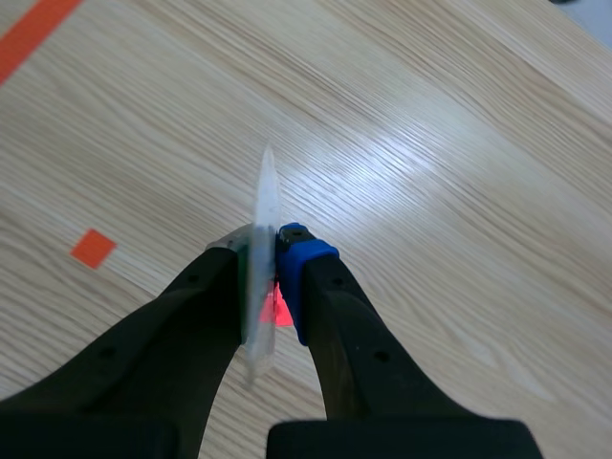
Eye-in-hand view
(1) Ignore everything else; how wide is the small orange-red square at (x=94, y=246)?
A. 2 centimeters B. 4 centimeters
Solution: A. 2 centimeters
